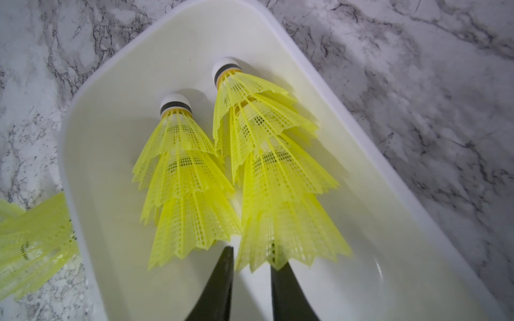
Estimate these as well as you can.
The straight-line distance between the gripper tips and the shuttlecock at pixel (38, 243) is 179 mm.
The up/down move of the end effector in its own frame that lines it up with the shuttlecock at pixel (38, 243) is 36 mm down.
